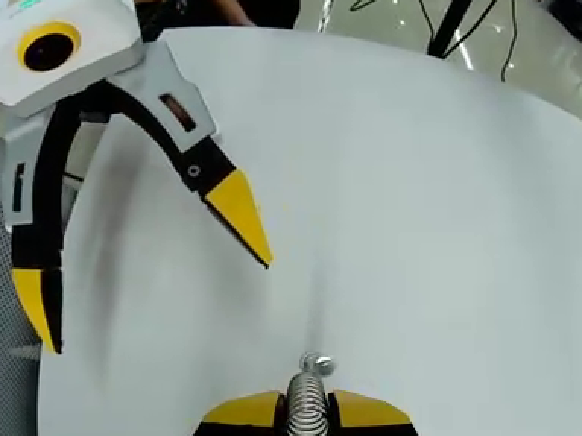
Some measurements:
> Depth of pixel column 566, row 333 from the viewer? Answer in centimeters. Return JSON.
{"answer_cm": 21.8}
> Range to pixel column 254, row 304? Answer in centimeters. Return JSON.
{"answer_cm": 21.9}
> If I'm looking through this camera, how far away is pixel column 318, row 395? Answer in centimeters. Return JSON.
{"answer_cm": 10.7}
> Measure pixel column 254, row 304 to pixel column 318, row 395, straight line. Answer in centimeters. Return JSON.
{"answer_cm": 11.8}
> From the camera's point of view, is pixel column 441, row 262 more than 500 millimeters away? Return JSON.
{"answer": false}
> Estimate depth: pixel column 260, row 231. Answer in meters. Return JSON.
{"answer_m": 0.154}
